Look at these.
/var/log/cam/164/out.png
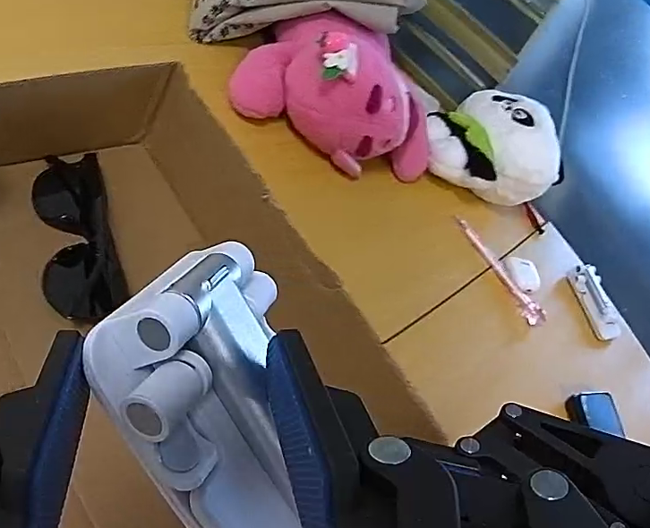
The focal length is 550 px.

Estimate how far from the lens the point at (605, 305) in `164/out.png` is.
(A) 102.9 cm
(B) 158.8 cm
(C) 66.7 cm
(C) 66.7 cm
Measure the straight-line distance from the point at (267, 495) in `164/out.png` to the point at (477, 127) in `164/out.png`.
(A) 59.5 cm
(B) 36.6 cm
(A) 59.5 cm
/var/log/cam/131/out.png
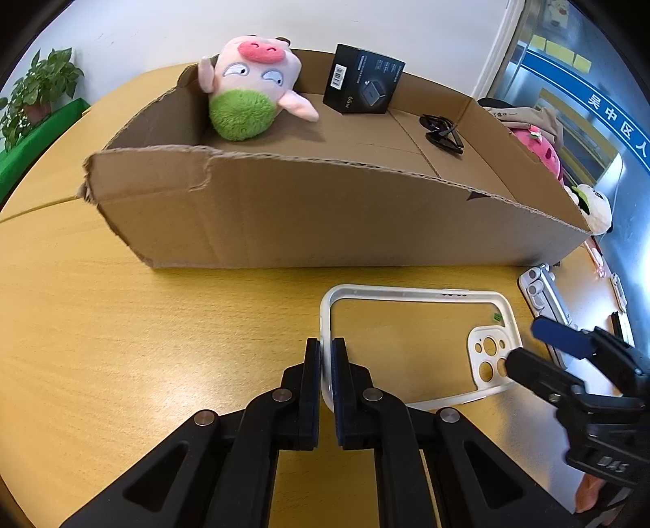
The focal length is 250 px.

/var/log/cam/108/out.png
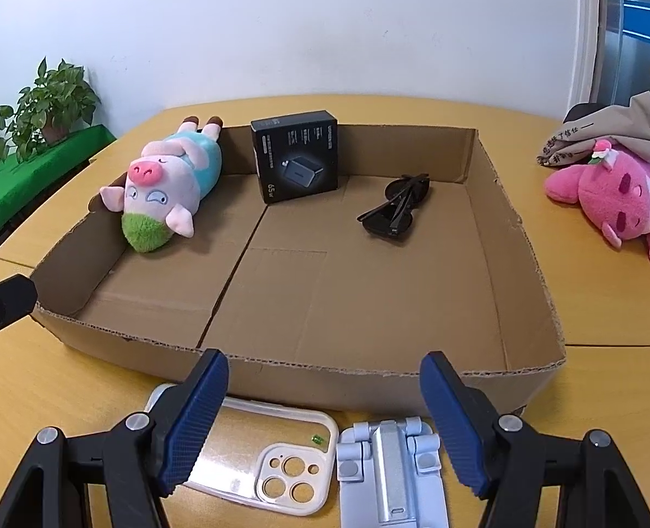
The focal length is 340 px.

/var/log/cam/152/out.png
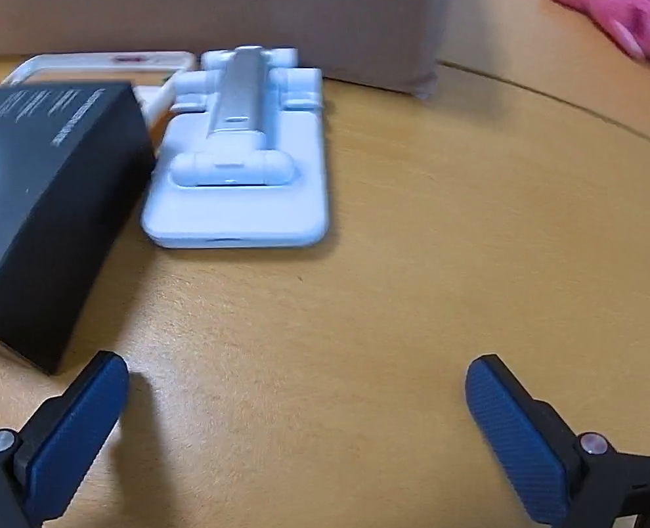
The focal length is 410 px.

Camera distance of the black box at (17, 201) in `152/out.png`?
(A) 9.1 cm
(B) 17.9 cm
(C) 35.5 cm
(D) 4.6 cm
(A) 9.1 cm
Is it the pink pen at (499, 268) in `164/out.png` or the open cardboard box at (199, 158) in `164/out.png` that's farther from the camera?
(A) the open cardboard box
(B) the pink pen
(B) the pink pen
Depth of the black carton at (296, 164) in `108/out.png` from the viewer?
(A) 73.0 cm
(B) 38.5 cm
(B) 38.5 cm
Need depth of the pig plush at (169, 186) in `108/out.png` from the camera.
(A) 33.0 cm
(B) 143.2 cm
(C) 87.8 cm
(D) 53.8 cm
(A) 33.0 cm
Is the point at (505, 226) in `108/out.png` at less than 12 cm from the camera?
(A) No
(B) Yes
(A) No
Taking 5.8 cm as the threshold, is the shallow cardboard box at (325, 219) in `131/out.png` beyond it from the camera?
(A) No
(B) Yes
(B) Yes
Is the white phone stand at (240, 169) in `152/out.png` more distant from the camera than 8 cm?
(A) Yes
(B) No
(A) Yes
